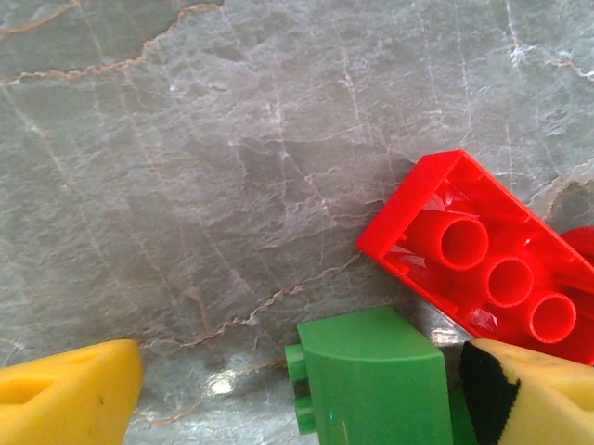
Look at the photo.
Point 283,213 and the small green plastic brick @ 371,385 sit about 1.9 in from each other.
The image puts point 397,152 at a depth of 4.1 in.
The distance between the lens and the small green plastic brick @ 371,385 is 3.1 in.
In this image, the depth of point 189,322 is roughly 4.0 in.
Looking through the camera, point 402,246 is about 3.8 in away.
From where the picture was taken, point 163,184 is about 3.8 in away.
